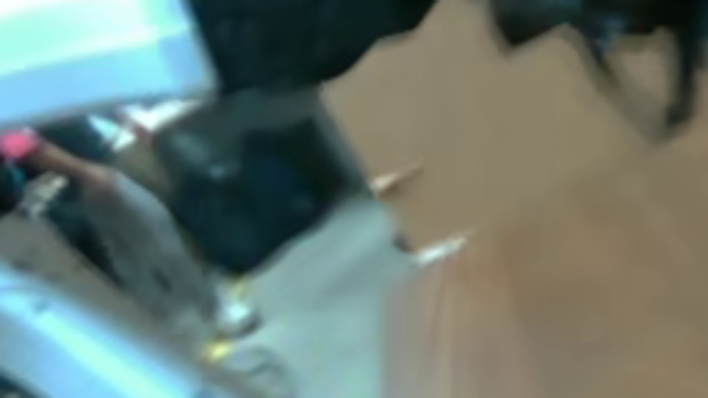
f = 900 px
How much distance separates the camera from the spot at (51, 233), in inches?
The camera sees the spot at (51, 233) at a depth of 17.7 in.
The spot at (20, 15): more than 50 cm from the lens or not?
no
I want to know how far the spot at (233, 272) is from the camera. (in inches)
The spot at (233, 272) sits 155.6 in from the camera.
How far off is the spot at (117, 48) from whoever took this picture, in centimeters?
Measured from the camera, the spot at (117, 48) is 30.9 cm away.
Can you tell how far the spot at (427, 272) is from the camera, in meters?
The spot at (427, 272) sits 0.983 m from the camera.
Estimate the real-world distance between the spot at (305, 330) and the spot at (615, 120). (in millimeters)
The 3D distance between the spot at (305, 330) and the spot at (615, 120) comes to 2305 mm.
